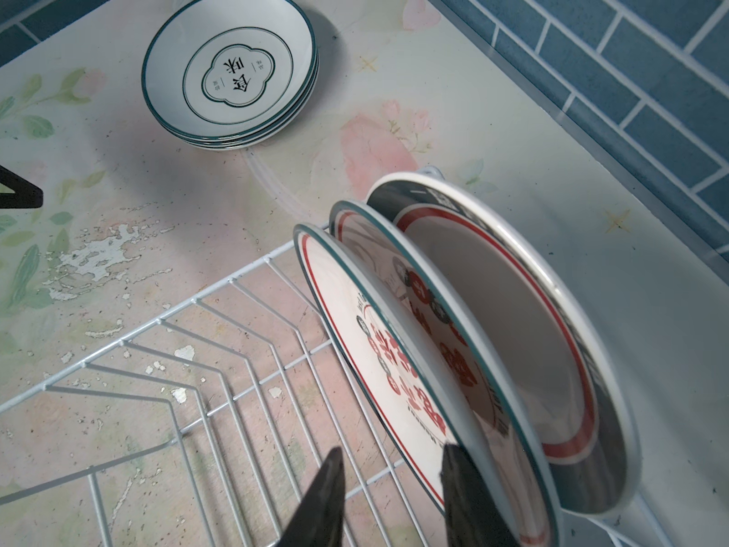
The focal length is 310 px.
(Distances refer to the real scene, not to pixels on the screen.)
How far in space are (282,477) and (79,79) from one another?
53.5 cm

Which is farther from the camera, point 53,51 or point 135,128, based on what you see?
point 53,51

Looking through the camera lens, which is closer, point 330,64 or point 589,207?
point 589,207

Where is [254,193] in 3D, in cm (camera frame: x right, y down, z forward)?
(-12.3, -8.4, 36.6)

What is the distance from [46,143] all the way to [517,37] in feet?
1.940

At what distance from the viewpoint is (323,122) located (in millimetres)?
379

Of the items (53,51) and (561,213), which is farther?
(53,51)

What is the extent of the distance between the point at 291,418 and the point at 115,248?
27.1 cm

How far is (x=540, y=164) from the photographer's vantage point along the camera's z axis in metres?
0.326

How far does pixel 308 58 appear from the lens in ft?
1.201

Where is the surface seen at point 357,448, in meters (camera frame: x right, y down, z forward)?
(-0.006, 0.150, 0.277)

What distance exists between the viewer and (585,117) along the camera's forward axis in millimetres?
343

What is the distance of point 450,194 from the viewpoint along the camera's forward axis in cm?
11.7

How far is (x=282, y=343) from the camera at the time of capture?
0.314m

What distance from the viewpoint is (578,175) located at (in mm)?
317

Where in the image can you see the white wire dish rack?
(134, 369)

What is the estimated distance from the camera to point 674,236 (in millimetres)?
285

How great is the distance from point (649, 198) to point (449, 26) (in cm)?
30.4
